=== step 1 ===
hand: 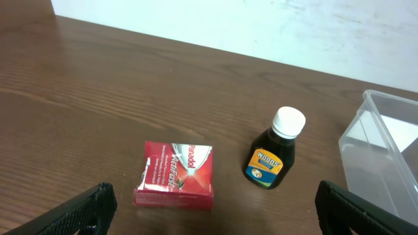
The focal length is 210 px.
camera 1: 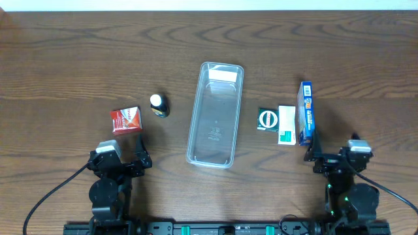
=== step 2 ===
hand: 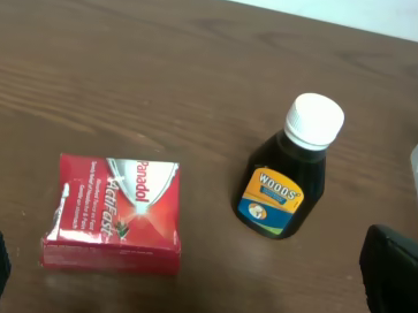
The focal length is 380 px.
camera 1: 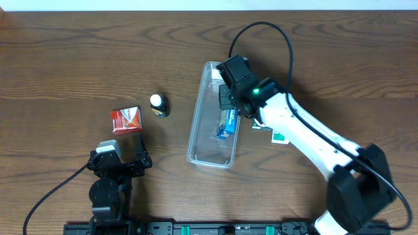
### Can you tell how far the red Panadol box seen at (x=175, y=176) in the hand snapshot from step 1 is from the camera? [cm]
24 cm.

